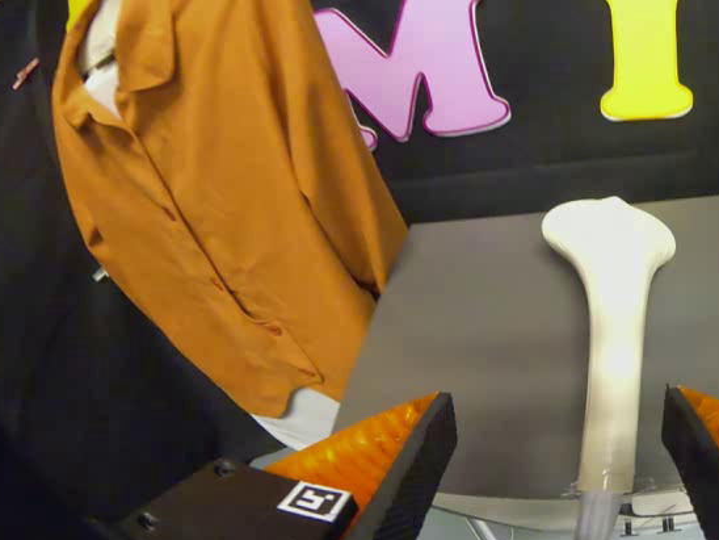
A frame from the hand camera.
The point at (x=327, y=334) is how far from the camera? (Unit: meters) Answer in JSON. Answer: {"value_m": 0.431}
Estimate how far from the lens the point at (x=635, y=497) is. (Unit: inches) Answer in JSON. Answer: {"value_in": 7.2}
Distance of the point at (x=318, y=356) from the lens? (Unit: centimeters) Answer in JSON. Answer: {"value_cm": 47.2}
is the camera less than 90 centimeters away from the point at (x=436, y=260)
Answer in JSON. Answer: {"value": true}
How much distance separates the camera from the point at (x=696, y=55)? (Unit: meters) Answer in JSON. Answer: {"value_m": 0.429}
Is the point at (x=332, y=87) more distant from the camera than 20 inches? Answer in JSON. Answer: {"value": false}
